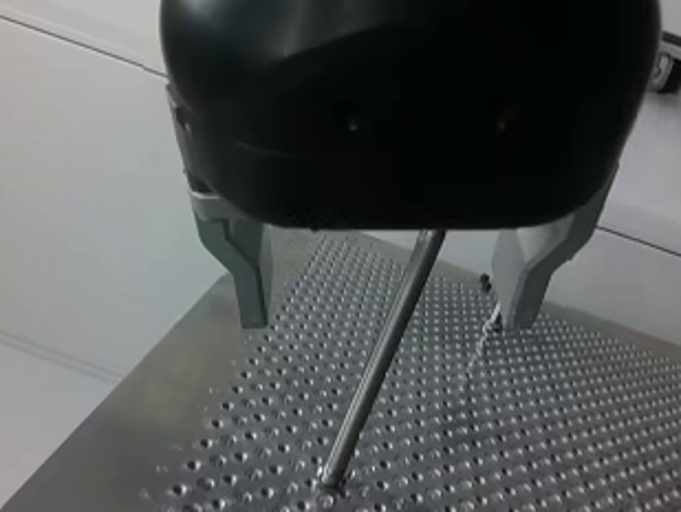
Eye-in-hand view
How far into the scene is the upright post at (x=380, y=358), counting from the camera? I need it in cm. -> about 33.4 cm
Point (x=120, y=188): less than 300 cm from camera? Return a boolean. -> true
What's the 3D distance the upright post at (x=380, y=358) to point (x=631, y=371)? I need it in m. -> about 0.443 m
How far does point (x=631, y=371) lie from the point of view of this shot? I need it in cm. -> about 67.7 cm
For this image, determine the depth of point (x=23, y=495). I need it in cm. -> about 28.7 cm
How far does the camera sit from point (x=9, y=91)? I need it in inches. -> about 51.1 in
